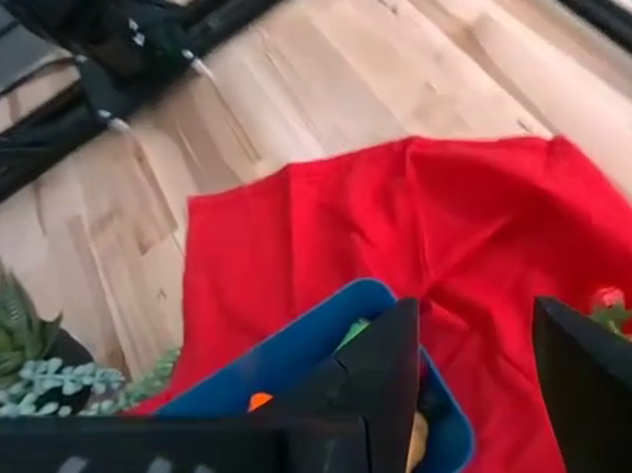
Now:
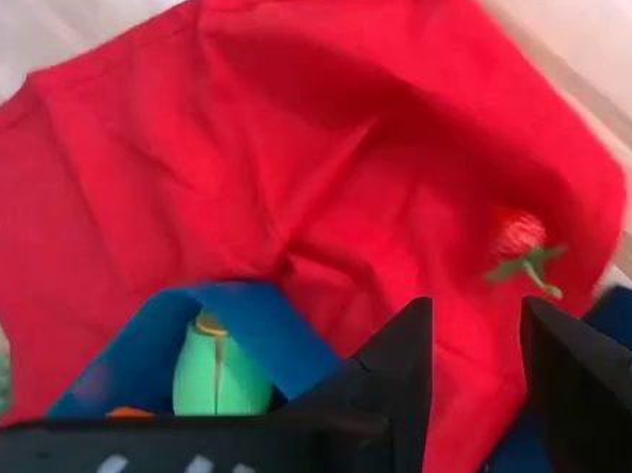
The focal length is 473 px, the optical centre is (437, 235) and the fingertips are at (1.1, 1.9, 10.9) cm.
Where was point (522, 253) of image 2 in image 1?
[608, 308]
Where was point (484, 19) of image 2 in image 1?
[592, 168]
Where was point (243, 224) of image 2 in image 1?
[402, 272]
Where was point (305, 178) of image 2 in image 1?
[453, 248]
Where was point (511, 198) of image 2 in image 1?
[601, 276]
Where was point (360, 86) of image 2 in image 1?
[505, 195]
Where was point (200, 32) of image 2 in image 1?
[406, 153]
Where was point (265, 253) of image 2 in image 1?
[415, 293]
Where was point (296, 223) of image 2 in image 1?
[440, 277]
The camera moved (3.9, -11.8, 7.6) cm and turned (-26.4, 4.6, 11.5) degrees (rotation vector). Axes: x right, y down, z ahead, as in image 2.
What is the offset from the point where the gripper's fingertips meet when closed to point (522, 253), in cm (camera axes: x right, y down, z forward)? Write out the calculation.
Match in image 1: (608, 308)
Lens distortion: small
With the camera's turn undone = (608, 308) rotated by (26.4, -4.6, -11.5) degrees = (562, 53)
Parallax in y = 53 - 253 = -200 px
Pixels from centre = 53 - 235 = -182 px
Depth = (focal length * move down - pixels from centre * move ahead) / parallax = (473 * (-11.8) - (-182) * 7.6) / (-200) = (-5581.4 - (-1383.2)) / (-200) = -4198.2 / (-200) = 21.0 cm
Right of the camera = (x - centre x) * depth / focal length = (522 - 437) * 21.0 / 473 = 3.8 cm
Down from the camera = (y - centre y) * depth / focal length = (253 - 235) * 21.0 / 473 = 0.8 cm
From the fingertips = (right, down, depth) - fingertips = (3.8, 0.8, 21.0) - (1.1, 1.9, 10.9) = (2.7, -1.1, 10.1) cm
Is that point where the fingertips would close? no
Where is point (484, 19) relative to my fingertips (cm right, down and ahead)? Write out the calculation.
Match in image 1: (592, 168)
Lens distortion: small
With the camera's turn undone = (592, 168) rotated by (26.4, -4.6, -11.5) degrees = (535, -118)
Parallax in y = -118 - 19 = -137 px
Pixels from centre = -118 - 235 = -353 px
Depth = (focal length * move down - pixels from centre * move ahead) / parallax = (473 * (-11.8) - (-353) * 7.6) / (-137) = (-5581.4 - (-2682.8)) / (-137) = -2898.6 / (-137) = 21.2 cm
Right of the camera = (x - centre x) * depth / focal length = (484 - 437) * 21.2 / 473 = 2.1 cm
Down from the camera = (y - centre y) * depth / focal length = (19 - 235) * 21.2 / 473 = -9.7 cm
From the fingertips = (right, down, depth) - fingertips = (2.1, -9.7, 21.2) - (1.1, 1.9, 10.9) = (1.0, -11.6, 10.3) cm
Is that point where the fingertips would close? no
